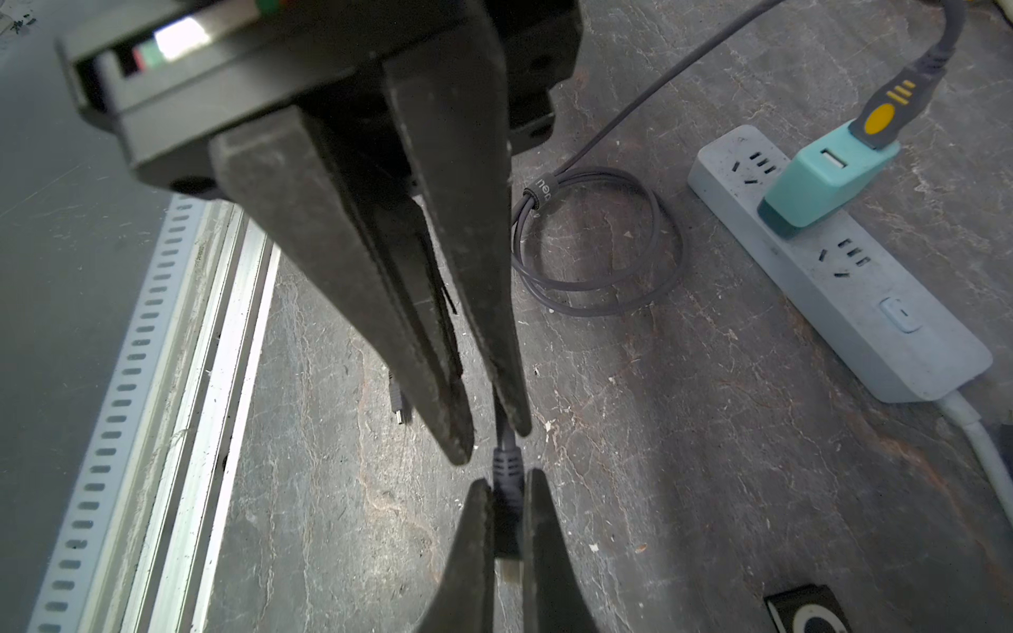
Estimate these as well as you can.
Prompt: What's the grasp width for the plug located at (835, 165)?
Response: About 3.6 centimeters

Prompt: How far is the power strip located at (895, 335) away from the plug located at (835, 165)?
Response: About 9.0 centimeters

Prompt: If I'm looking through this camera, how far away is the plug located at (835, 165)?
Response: About 17.1 centimeters

